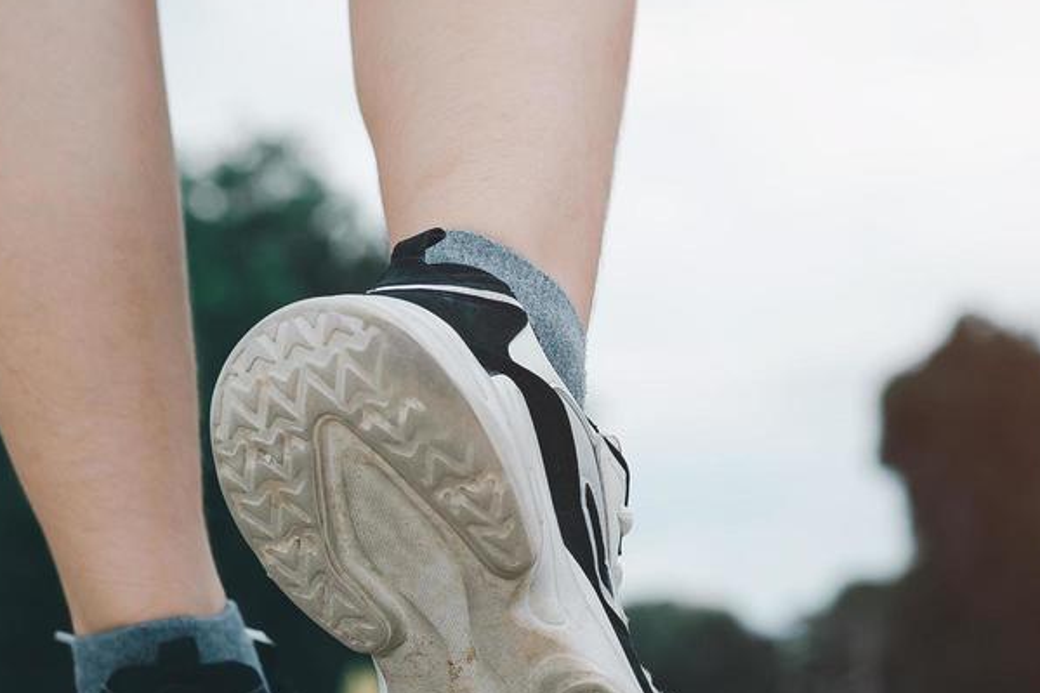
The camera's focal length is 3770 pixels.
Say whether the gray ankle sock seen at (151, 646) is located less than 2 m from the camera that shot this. yes
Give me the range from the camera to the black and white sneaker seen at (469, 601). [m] I'd say 1.19 m.
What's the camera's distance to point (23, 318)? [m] Depth: 1.32 m.
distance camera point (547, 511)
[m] Point (547, 511) sits about 1.19 m away.
